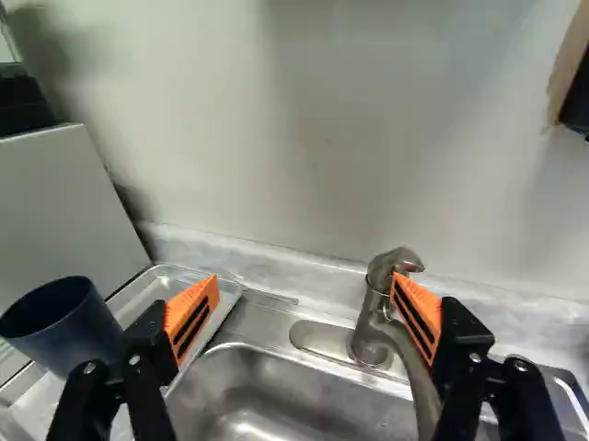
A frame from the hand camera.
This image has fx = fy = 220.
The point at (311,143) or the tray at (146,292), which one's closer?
point at (311,143)
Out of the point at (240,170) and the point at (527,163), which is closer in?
point at (527,163)
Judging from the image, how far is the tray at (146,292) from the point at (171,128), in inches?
13.2
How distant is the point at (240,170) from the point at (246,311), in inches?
10.3
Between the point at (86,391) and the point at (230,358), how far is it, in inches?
12.3
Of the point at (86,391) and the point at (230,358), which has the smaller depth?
point at (86,391)
